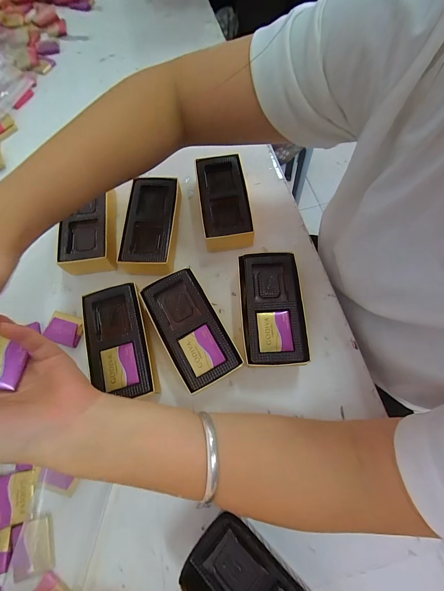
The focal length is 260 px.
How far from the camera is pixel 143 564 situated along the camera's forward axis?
21.5cm

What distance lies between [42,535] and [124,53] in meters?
0.68

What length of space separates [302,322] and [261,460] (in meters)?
0.13

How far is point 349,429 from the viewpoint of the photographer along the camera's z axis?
0.20m

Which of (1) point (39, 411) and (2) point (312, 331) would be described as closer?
(1) point (39, 411)

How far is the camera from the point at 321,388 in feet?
0.85

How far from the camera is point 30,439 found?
0.15 metres

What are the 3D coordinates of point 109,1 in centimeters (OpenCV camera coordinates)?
(-21.4, -55.6, 50.4)

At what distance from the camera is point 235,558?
0.20 metres

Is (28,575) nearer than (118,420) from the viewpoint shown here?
No

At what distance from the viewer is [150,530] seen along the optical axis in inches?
8.86

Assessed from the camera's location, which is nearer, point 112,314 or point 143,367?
point 143,367

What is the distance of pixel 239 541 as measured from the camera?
0.20 metres

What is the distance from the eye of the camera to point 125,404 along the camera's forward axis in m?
0.19

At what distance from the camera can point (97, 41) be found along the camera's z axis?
0.46 m

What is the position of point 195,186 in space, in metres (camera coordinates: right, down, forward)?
(-0.036, -0.141, 0.344)

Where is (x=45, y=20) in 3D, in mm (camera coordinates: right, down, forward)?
(-319, -495, 476)

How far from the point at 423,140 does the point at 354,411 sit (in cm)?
22.8

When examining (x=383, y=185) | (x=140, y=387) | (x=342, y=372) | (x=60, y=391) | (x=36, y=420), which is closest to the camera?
(x=36, y=420)

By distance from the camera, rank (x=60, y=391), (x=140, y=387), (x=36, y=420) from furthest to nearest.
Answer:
(x=140, y=387) → (x=60, y=391) → (x=36, y=420)

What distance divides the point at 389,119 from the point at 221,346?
8.36 inches

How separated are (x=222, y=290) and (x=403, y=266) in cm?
17.2

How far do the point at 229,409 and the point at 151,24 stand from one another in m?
0.66
